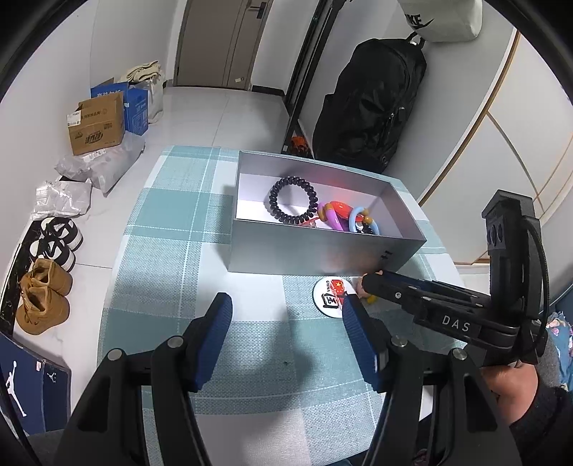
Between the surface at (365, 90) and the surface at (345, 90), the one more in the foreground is the surface at (365, 90).
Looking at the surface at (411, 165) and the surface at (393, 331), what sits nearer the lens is the surface at (393, 331).
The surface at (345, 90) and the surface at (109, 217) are 89.6 centimeters apart.
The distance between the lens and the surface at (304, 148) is 111.2 centimeters.
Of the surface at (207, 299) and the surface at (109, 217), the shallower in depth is the surface at (207, 299).
